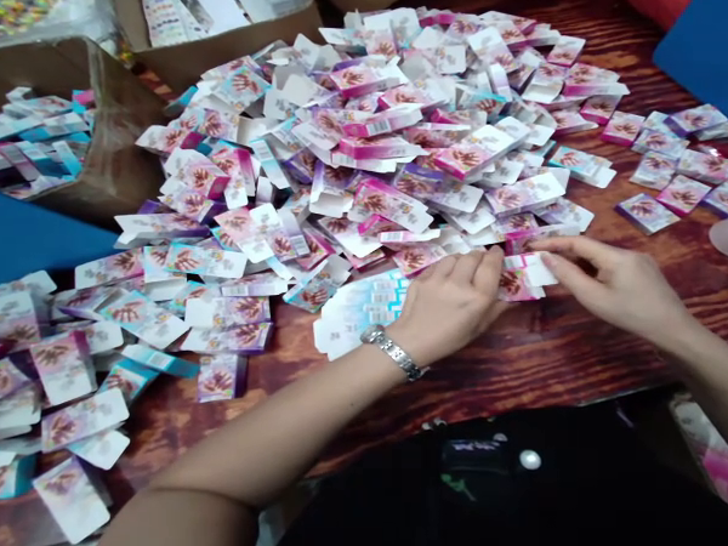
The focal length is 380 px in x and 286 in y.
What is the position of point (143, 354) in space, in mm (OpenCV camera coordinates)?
(-223, 107, 446)

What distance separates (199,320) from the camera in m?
0.453

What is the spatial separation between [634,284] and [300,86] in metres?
0.429

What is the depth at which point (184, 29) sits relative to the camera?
1.866ft

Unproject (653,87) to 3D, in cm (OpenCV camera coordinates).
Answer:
(43.2, -36.3, 46.5)

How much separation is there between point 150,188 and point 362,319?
0.335 meters

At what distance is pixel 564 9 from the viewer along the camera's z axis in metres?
0.536

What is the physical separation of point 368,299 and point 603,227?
31.0cm

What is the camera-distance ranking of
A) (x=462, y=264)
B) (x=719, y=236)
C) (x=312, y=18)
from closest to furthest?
1. (x=462, y=264)
2. (x=719, y=236)
3. (x=312, y=18)

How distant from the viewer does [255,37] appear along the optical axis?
480 mm

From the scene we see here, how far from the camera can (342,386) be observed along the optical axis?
311 millimetres

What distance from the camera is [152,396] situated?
48.6cm

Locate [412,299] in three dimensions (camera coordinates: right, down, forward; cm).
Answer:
(4.5, 2.9, 34.0)

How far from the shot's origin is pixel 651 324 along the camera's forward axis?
264 mm

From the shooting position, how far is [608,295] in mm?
278

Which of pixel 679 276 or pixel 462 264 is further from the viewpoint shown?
pixel 679 276

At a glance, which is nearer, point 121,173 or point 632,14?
point 121,173

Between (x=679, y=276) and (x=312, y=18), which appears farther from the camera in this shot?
(x=312, y=18)

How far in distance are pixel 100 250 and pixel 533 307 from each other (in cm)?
50.7

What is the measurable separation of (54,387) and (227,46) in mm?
572

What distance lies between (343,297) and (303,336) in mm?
75

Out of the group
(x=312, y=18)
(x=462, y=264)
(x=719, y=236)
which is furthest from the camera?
(x=312, y=18)

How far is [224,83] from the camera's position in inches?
16.94
